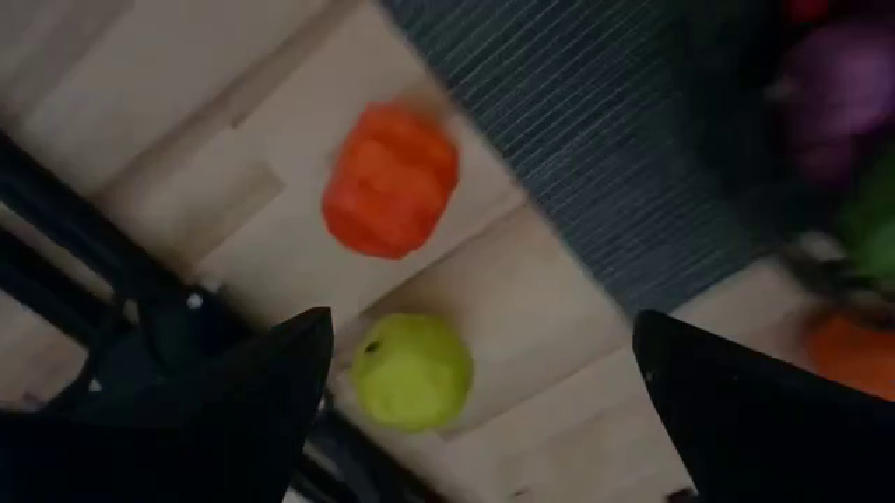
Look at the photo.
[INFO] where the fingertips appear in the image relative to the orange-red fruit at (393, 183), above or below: Below
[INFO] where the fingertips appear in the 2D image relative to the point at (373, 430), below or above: Above
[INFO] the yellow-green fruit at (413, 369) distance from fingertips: 155 mm
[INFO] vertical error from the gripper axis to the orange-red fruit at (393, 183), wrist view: Up: 18 mm
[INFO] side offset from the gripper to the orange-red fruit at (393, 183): Left: 35 mm
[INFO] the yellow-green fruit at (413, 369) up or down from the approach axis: Down
